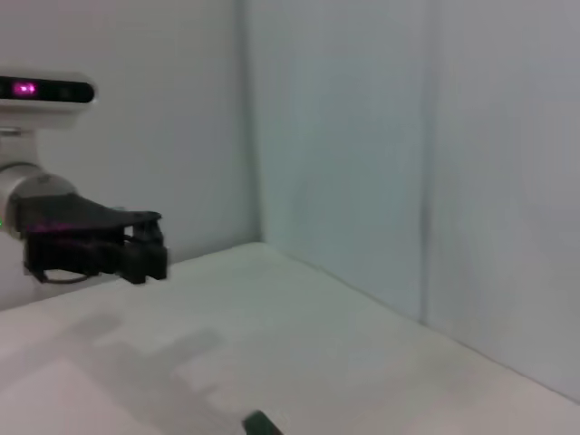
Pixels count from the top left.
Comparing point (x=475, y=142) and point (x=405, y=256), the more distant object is point (x=405, y=256).
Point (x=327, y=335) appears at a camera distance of 67.3 cm.
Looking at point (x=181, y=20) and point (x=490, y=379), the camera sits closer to point (x=490, y=379).
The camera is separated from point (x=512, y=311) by 56.7 cm.
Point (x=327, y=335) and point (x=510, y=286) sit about 22.4 cm from each other.
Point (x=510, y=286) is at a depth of 56.2 cm.
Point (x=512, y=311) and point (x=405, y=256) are 15.5 cm apart.
